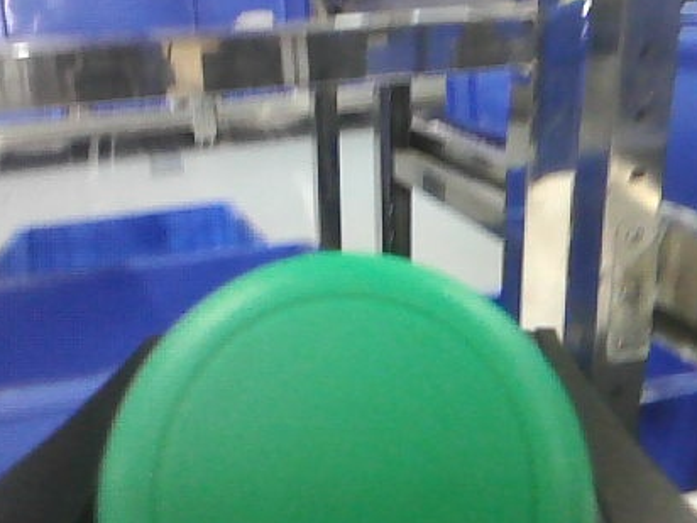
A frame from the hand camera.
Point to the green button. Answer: (345, 449)
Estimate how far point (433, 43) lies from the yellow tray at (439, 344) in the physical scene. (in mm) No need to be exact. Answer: I can't tell, because I don't see any yellow tray.
